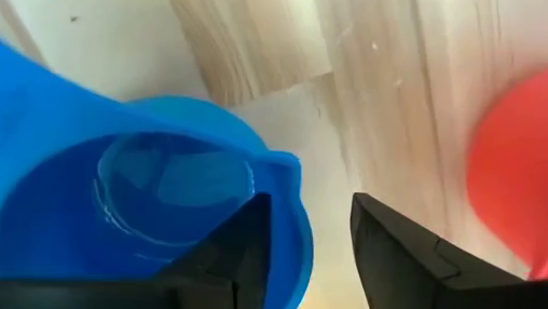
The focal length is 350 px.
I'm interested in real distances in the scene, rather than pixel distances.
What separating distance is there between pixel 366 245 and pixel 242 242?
0.036 meters

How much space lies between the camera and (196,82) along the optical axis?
0.387 feet

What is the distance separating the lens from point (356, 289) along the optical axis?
16.3cm

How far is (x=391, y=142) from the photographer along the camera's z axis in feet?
0.451

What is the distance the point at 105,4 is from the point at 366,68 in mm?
88

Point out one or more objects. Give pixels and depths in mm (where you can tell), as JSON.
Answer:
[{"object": "red cup", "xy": [545, 169]}, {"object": "blue measuring cup", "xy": [135, 212], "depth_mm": 123}]

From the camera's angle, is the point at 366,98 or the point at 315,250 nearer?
the point at 366,98

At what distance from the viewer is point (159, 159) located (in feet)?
0.391

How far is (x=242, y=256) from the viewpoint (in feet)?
0.217

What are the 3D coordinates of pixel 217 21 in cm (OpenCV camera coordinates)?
(-1.8, -4.3, 11.2)

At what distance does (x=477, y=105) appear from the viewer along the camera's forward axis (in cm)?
13.7

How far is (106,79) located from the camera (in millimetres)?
113

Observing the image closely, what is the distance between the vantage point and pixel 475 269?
0.201 ft

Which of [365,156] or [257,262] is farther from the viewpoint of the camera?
[365,156]

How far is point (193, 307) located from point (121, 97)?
0.095m

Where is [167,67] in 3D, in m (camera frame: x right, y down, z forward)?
(-0.035, -0.028, 0.115)

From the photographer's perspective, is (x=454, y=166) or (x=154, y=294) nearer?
(x=154, y=294)
